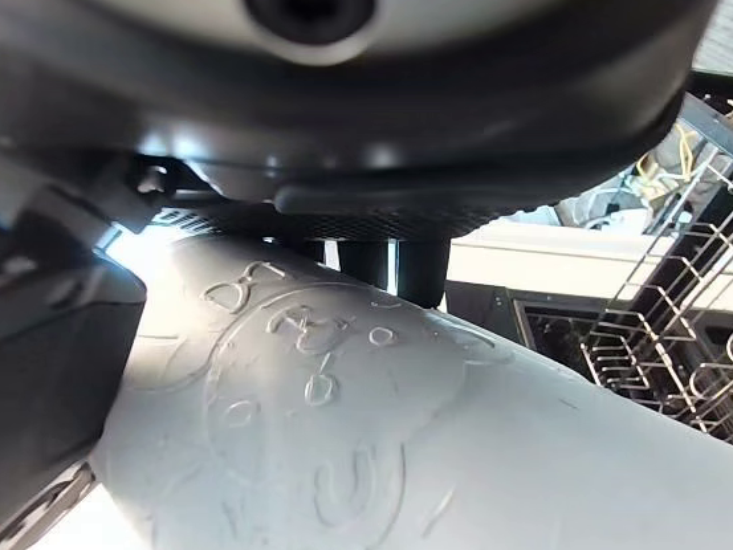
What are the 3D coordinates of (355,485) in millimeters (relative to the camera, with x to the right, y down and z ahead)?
(-2, 33, 62)

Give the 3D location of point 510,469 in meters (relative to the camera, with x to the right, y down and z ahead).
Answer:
(0.023, 0.031, 0.063)

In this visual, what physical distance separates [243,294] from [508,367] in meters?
0.059

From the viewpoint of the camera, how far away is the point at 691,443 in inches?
2.82

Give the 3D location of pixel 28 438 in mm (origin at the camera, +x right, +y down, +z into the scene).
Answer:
(-53, 26, 60)

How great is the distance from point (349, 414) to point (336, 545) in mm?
19

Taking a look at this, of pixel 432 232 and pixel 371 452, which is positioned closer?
pixel 371 452

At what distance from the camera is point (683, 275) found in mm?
509

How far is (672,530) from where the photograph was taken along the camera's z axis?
59 millimetres

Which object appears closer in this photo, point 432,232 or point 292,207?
point 292,207

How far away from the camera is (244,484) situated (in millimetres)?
65

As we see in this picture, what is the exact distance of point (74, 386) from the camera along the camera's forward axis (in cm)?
6.6

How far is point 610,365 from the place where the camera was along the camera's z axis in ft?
1.693

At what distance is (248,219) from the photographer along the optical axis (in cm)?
9.6

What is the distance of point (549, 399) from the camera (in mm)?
75

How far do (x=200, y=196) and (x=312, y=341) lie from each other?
39 mm

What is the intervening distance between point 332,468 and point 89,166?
2.33 inches

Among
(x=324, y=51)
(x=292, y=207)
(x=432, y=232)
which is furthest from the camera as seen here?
(x=432, y=232)

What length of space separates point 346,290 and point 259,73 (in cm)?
5.3

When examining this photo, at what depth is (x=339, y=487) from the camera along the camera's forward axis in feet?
0.204

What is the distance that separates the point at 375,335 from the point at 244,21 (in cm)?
5.7

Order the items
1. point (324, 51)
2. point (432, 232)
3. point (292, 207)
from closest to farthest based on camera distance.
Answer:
point (324, 51)
point (292, 207)
point (432, 232)
